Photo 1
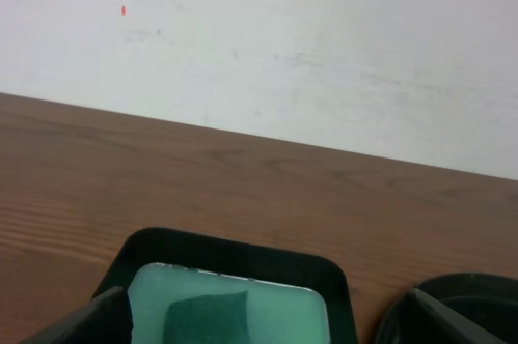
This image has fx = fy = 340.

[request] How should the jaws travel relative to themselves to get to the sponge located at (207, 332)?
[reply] About 39 millimeters to the left, 118 millimeters down and 92 millimeters forward.
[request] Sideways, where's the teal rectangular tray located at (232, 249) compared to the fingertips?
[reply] It comes to 30 millimeters to the left.
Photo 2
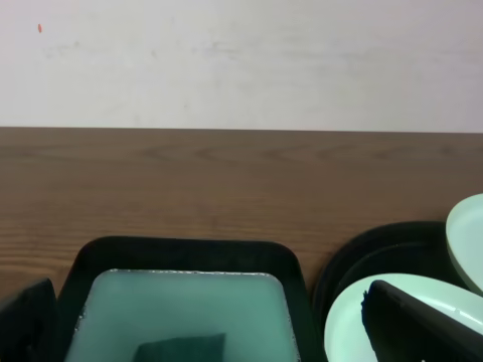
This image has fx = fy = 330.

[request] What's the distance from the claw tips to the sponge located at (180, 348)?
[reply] 171 millimeters away.
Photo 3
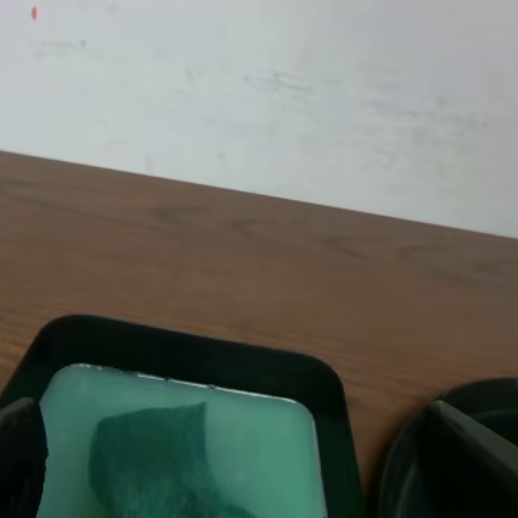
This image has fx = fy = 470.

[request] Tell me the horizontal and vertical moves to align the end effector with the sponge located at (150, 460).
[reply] Go 40 millimeters to the left and 118 millimeters down.
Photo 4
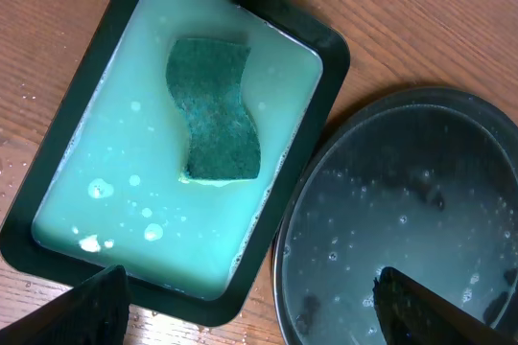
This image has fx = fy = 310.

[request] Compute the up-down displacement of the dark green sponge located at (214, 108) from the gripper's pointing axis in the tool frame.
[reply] It's 8 millimeters up.
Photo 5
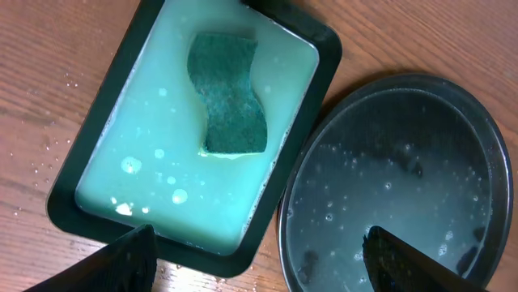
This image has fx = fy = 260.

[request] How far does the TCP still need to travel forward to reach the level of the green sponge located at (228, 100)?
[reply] Around 174 millimeters forward.
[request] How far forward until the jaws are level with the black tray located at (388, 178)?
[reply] 219 millimeters or so.
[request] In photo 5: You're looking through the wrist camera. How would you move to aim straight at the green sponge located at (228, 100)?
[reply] 31 millimeters to the left and 0 millimeters up in the gripper's frame.
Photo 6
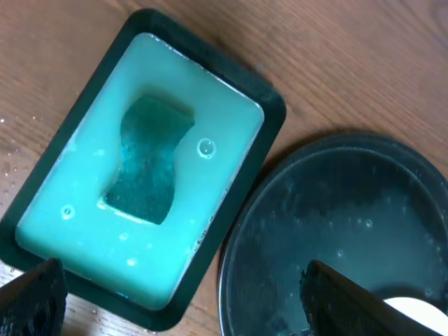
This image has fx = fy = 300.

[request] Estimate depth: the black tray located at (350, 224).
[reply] That's 379 millimeters.
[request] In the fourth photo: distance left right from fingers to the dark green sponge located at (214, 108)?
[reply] About 31 millimeters to the left.
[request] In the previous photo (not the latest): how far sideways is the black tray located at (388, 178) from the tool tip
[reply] About 167 millimeters to the right, I think.
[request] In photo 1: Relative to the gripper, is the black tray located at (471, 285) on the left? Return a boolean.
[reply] False
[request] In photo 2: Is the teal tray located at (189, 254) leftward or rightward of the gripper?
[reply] left
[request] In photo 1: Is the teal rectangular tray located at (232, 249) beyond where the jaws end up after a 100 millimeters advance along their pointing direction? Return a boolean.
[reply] True
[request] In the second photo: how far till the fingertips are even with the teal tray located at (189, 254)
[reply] It's 174 millimeters.
